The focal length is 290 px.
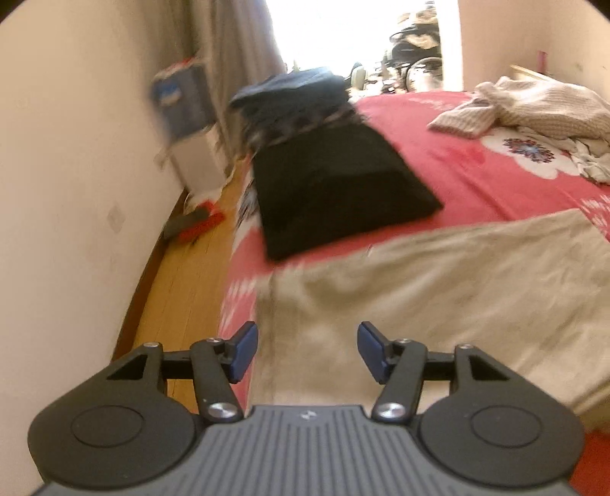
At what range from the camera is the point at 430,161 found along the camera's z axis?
16.62 inches

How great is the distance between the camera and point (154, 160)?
122.0cm

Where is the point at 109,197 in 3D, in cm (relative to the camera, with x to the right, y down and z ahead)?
(-76.0, -24.9, 89.1)

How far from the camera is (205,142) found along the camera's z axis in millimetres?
1364

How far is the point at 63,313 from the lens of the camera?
0.606 m

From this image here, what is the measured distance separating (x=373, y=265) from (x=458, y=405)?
0.663 ft

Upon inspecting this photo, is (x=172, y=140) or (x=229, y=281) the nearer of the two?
(x=229, y=281)

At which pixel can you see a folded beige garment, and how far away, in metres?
(439,290), 0.231 metres

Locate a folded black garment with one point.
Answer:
[339, 191]

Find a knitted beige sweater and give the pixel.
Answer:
(534,111)

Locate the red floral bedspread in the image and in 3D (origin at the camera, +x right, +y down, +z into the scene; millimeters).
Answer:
(477, 179), at (259, -125, 370)

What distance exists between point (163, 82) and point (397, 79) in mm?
1754

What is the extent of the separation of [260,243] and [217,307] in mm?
648

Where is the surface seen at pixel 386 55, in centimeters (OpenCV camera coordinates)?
(62.1, -163.4, 177.3)

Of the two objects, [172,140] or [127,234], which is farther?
[172,140]

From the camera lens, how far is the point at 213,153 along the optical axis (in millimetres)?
1415

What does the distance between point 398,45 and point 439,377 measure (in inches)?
93.43

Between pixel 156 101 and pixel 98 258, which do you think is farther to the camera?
pixel 156 101

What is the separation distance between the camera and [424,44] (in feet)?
5.054

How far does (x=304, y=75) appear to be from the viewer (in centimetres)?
54.4

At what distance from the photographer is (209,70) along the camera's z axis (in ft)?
4.076
